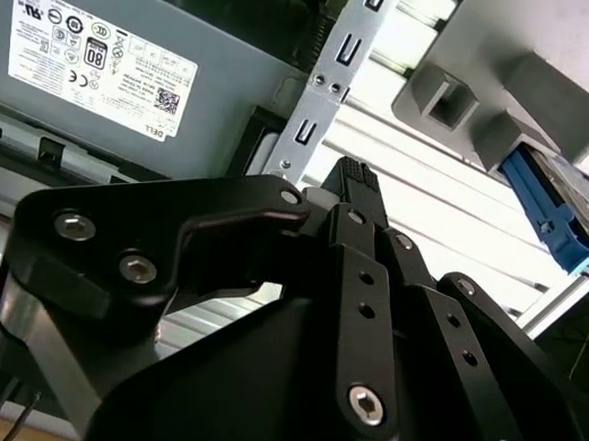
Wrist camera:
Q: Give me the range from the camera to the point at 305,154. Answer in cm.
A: Roughly 19.4 centimetres.
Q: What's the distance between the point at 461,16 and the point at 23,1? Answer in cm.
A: That's roughly 26.3 centimetres.
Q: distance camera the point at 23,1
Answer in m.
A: Somewhere near 0.186 metres.
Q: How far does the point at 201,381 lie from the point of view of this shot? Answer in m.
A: Somewhere near 0.065 metres.
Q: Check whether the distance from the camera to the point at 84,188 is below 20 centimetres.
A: yep
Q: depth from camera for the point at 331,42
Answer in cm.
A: Its depth is about 16.7 centimetres.
